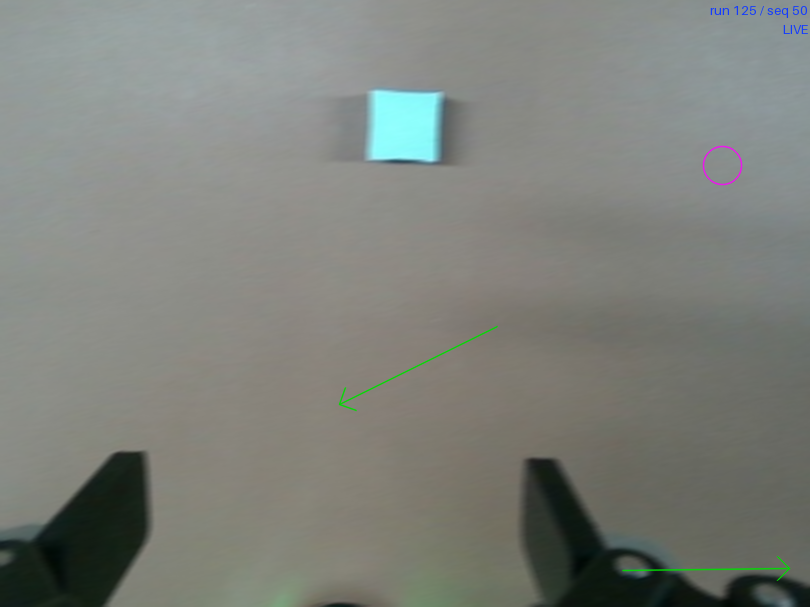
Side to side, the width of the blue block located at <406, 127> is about 5.9 centimeters.
